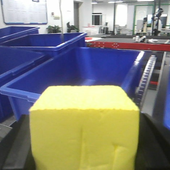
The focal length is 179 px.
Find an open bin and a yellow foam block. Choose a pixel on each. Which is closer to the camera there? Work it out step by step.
Open bin: pixel (91, 67), depth ≈ 97.5 cm
Yellow foam block: pixel (84, 120), depth ≈ 7.8 cm
Comparison: 7.8 < 97.5
Closer: yellow foam block
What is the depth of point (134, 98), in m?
0.702
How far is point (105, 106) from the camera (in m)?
0.078
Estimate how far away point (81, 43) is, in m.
1.185
